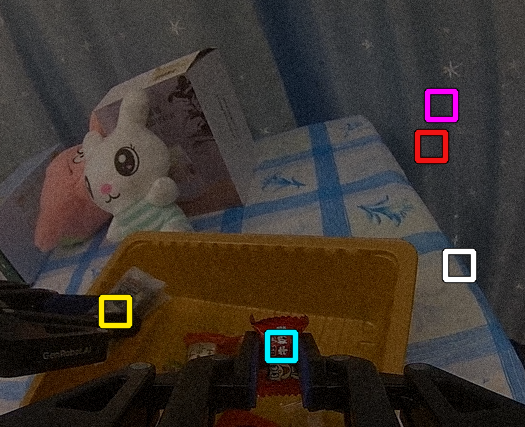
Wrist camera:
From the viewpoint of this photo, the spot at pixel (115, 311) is 25.8 centimetres away.
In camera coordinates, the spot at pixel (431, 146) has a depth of 54.7 centimetres.
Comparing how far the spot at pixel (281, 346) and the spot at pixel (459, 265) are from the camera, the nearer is the spot at pixel (281, 346).
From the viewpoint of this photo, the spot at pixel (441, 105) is 50.7 centimetres away.
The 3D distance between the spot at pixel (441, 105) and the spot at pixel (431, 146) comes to 7.2 centimetres.
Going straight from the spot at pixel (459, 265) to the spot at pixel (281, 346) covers 22.3 centimetres.
